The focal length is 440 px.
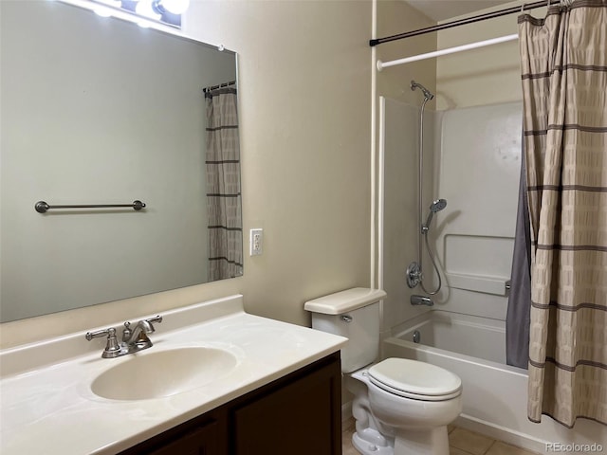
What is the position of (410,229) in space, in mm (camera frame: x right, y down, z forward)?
(717, 16, 2930)

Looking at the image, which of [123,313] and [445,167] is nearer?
[123,313]

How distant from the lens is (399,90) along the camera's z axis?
2.77 m

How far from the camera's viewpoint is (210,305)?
5.42 ft

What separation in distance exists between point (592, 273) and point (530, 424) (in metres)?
0.82

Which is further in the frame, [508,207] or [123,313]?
[508,207]

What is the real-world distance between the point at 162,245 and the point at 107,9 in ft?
2.56

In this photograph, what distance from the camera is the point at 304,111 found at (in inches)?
81.7

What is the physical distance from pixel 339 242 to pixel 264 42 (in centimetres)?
106

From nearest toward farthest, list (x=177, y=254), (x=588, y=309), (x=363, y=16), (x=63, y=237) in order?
(x=63, y=237) < (x=177, y=254) < (x=588, y=309) < (x=363, y=16)

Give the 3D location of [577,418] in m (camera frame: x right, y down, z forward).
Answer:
(1.25, 0.87, 1.99)

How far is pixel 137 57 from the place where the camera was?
4.79 feet

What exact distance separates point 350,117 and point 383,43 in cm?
52

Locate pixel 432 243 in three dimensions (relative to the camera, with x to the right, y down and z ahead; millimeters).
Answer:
(939, 114, 3186)

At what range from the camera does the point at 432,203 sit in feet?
10.1

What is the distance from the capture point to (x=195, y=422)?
3.35 feet

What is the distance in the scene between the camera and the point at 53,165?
1.27 m

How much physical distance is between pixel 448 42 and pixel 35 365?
3.15 metres

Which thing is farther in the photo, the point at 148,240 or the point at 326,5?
the point at 326,5

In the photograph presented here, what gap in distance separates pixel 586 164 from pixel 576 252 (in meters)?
0.37

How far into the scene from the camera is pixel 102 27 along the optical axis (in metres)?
1.36

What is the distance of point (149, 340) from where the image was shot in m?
1.40

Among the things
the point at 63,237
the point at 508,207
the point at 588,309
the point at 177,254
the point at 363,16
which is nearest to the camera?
the point at 63,237
